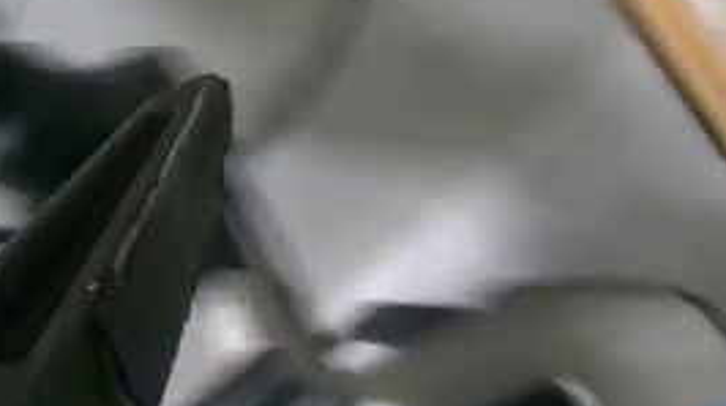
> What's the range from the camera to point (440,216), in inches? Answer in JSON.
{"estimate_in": 40.8}
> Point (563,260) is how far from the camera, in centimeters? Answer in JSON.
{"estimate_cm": 90.3}
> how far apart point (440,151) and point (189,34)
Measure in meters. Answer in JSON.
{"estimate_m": 0.313}
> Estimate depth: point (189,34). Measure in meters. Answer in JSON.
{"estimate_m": 0.754}
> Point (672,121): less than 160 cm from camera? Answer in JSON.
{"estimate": true}
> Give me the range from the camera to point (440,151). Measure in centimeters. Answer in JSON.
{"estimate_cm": 95.6}
